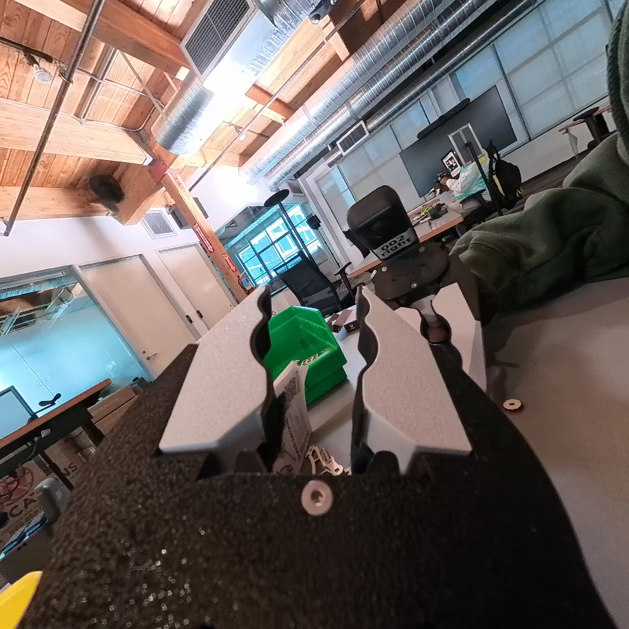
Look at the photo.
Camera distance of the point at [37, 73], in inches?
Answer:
around 81.7 in
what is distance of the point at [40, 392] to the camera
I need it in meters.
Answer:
around 2.795 m
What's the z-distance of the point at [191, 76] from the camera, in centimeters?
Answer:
around 231.8 cm
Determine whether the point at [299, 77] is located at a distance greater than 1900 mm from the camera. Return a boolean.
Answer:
true
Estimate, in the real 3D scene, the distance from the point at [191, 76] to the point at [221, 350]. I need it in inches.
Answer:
around 127.4 in
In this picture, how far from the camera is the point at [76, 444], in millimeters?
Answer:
around 3064 mm
